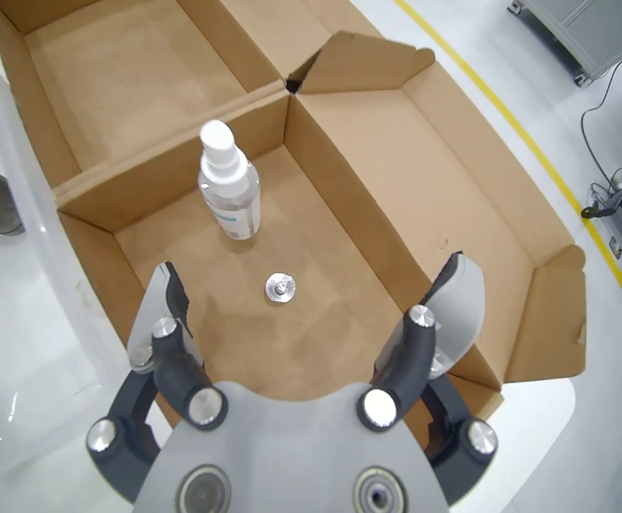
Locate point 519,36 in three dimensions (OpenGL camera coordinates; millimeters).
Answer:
(1715, 1646, -1547)

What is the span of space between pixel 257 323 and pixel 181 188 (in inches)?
6.04

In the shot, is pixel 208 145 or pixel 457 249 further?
pixel 457 249

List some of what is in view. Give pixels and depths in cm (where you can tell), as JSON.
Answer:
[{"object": "small silver disc", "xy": [280, 288], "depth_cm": 23.3}, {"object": "clear spray bottle", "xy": [228, 189]}]

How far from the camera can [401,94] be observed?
0.31m

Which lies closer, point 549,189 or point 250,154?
point 250,154

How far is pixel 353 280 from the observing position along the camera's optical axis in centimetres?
24.9

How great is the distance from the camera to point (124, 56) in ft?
0.86

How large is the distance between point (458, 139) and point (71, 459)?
559 millimetres

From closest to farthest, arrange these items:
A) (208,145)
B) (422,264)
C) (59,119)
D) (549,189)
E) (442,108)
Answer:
1. (208,145)
2. (422,264)
3. (59,119)
4. (442,108)
5. (549,189)

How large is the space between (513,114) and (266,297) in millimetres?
1894

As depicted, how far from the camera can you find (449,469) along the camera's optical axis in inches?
2.26

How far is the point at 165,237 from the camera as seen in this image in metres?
0.23

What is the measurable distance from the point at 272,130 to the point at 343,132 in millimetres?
74

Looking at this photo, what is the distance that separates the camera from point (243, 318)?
0.737ft

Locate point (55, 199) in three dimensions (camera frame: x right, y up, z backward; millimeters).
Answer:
(-178, 35, -160)

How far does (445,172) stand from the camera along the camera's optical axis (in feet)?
0.92

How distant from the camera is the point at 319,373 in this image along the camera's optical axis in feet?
0.74
